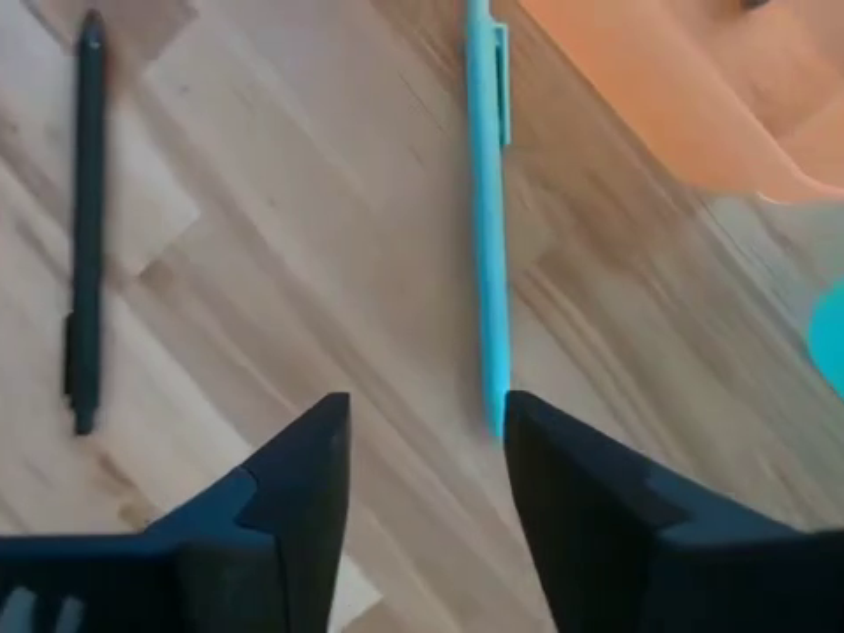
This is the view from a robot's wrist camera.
The z-distance from the camera to the orange bin at [769, 95] is 6.9 inches.
From the fingertips, the distance to the teal pen at [487, 51] comes to 5.1 inches.
The lateral correction needed for the orange bin at [769, 95] is to the right.
